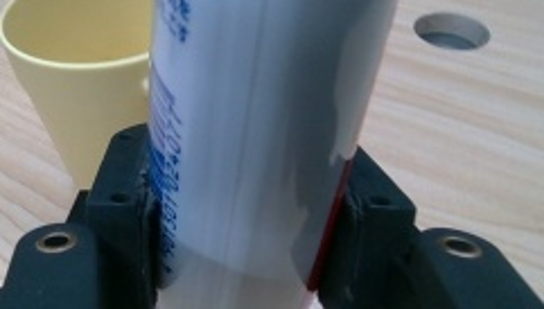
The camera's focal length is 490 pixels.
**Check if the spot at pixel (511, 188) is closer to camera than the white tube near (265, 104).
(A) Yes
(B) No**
B

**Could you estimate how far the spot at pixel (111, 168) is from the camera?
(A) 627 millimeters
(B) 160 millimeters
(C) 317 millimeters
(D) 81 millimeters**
D

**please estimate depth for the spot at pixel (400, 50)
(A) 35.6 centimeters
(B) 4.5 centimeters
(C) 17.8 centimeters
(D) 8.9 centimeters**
A

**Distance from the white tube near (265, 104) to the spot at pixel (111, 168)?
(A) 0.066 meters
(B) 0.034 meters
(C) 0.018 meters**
B

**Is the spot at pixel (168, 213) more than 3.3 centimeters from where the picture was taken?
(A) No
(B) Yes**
B

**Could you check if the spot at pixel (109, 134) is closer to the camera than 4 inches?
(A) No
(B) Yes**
A

